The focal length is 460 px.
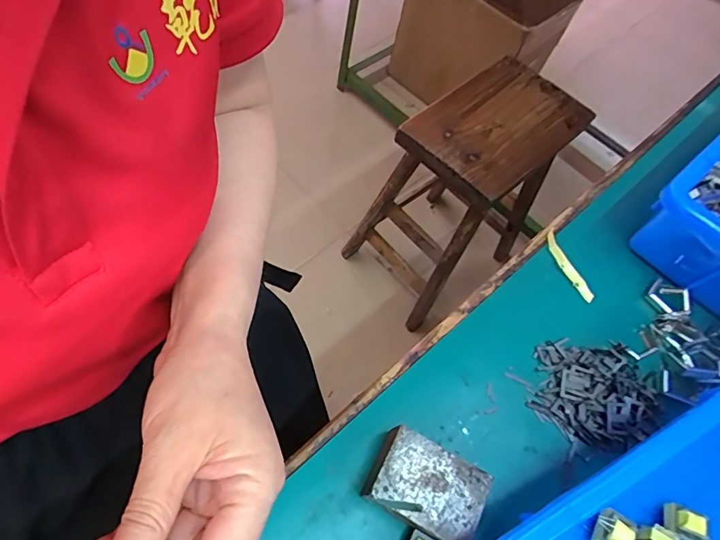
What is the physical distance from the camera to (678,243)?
13.95 inches

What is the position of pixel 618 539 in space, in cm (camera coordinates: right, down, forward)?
(13.5, 14.4, 25.3)

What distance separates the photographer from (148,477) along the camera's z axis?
17.1 cm

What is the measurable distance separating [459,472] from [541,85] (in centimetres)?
85.6

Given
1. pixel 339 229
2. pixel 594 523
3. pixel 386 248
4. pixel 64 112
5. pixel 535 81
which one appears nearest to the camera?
pixel 64 112

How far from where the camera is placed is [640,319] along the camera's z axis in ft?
1.136

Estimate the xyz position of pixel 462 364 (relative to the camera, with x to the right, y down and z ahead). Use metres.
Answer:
(0.065, 0.064, 0.308)

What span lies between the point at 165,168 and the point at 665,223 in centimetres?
32.8

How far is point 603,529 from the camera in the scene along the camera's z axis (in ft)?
0.836

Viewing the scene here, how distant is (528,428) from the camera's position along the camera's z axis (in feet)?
0.963

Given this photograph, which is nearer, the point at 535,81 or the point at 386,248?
the point at 535,81

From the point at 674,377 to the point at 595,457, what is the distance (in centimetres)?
8.3

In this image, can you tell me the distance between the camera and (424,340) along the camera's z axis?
316mm

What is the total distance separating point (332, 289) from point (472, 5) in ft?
2.450

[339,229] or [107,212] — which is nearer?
[107,212]

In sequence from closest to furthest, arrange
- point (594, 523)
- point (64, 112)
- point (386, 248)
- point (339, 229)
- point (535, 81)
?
point (64, 112), point (594, 523), point (535, 81), point (386, 248), point (339, 229)

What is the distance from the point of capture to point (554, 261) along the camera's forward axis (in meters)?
0.359

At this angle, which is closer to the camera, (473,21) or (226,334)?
(226,334)

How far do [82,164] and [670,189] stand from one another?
0.340 meters

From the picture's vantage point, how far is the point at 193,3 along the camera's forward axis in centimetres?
18.9

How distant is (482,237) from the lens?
3.986 feet

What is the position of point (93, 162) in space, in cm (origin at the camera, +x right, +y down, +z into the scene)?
(-10.1, -4.0, 16.5)

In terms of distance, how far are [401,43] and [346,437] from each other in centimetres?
137.9
